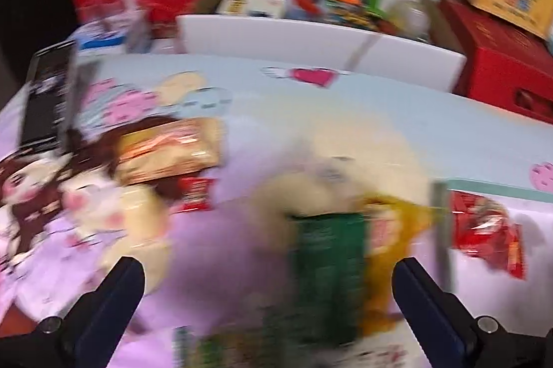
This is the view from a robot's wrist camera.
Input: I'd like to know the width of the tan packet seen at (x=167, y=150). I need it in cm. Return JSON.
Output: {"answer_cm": 4.6}
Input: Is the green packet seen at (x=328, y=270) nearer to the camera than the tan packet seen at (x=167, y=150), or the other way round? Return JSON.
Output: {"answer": "green packet"}
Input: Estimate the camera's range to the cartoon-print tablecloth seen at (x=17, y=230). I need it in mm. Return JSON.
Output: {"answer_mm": 226}
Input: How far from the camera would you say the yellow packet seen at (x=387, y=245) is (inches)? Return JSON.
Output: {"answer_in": 7.2}
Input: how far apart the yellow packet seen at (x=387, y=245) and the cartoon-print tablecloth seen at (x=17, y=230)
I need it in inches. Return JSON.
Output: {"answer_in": 12.8}
